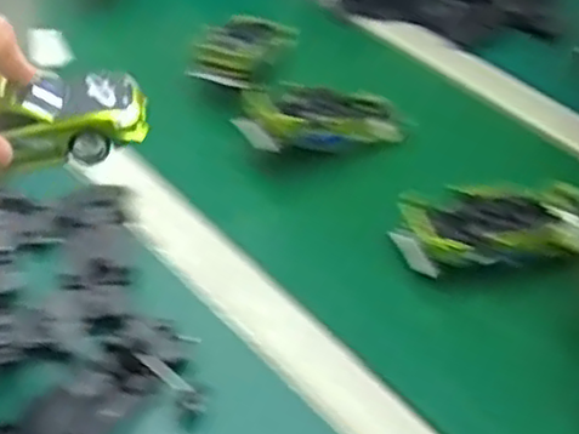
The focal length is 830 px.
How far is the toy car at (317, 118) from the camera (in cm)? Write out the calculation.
Opposite edges: (230, 120), (400, 120)
Real span ≈ 13.2 cm
Apparent span = 400 - 230 = 170 px
Depth = focal length × real span / apparent span = 830 × 13.2 / 170 = 64.4 cm
